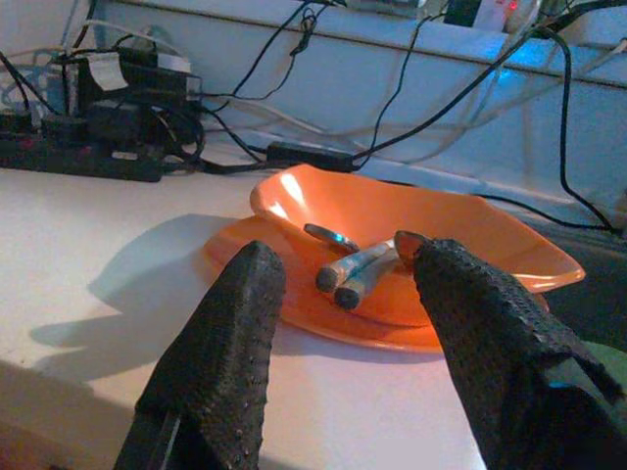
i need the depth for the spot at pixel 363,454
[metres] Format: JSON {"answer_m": 0.166}
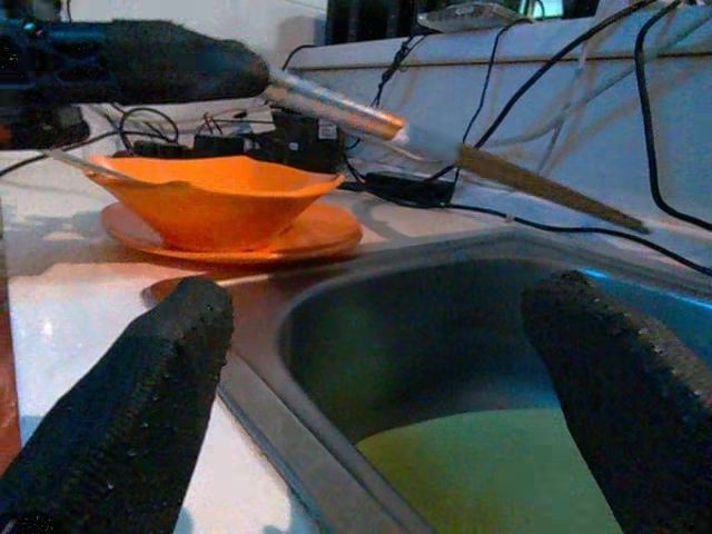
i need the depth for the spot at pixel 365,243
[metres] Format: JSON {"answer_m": 0.438}
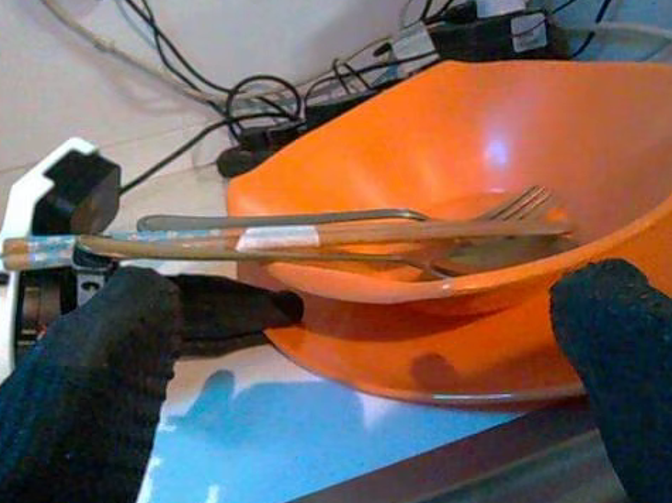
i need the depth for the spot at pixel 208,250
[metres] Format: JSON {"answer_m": 0.198}
